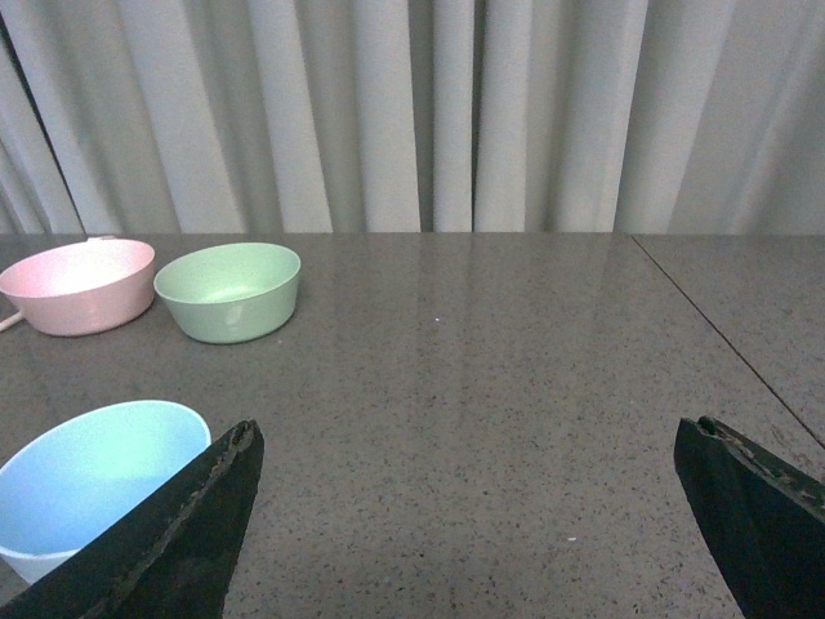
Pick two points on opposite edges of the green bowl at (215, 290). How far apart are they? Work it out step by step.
True size ≈ 10.8 cm
Edge pixels: (156, 292), (295, 292)
Size in pixels = 295 - 156 = 139 px
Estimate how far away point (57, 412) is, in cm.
34.5
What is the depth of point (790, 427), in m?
0.323
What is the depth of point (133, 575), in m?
0.061
